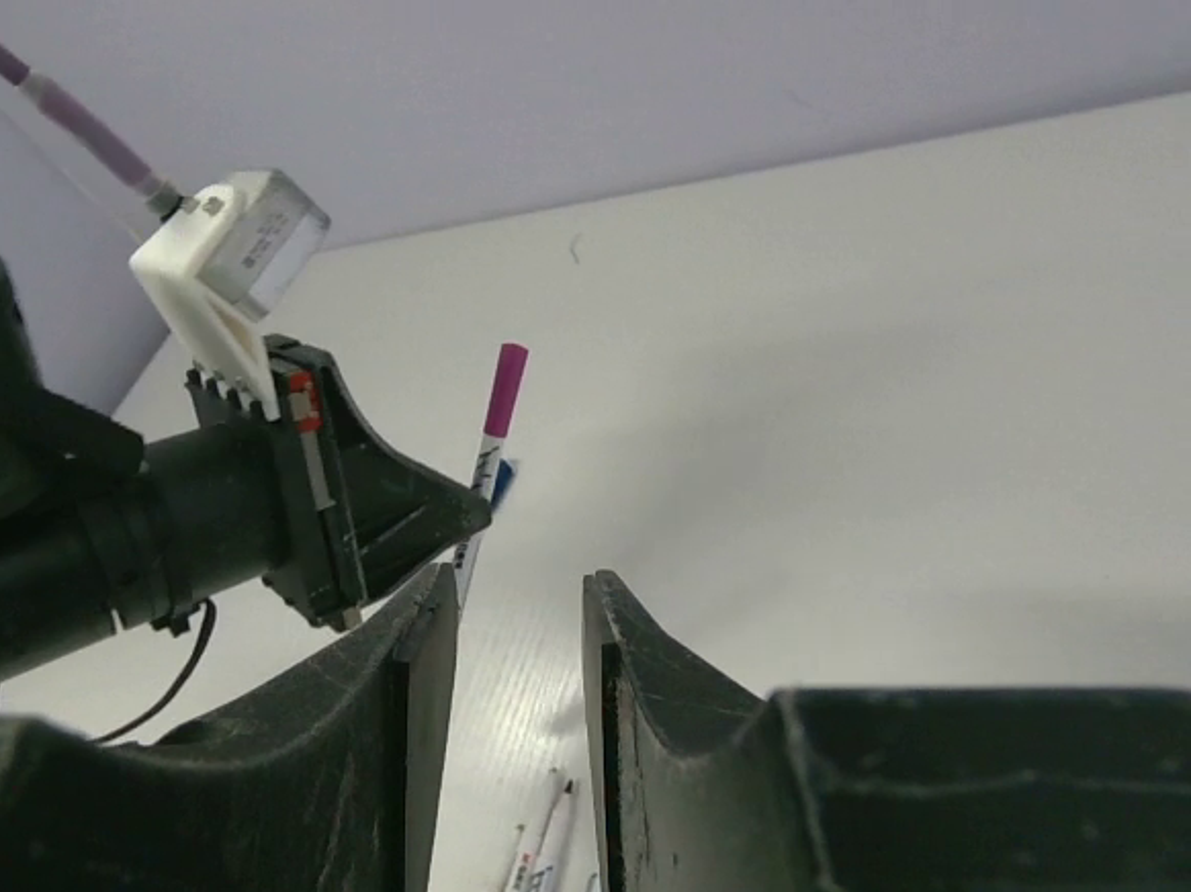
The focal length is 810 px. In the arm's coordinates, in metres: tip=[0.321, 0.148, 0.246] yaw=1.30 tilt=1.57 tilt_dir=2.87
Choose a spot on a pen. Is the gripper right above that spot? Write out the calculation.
Pen: at (510, 373)
Where the gripper would land: (800, 874)
Gap right in the picture: about -0.064 m
Gap up in the picture: about 0.181 m
Picture right, in the arm's axes = (cos(yaw), sin(yaw)) = (cos(1.30), sin(1.30)) = (0.267, 0.964)
Picture up, in the arm's axes = (-sin(yaw), cos(yaw)) = (-0.964, 0.267)
Move = gap right * picture right + gap up * picture up = -0.064 * (0.267, 0.964) + 0.181 * (-0.964, 0.267) = (-0.192, -0.013) m
New position = tip + move = (0.321, 0.148) + (-0.192, -0.013) = (0.129, 0.135) m
Distance to move = sqrt((-0.192)^2 + (-0.013)^2) = 0.192 m
Lined up (within 0.02 m)? 0.192 >= 0.02, so no
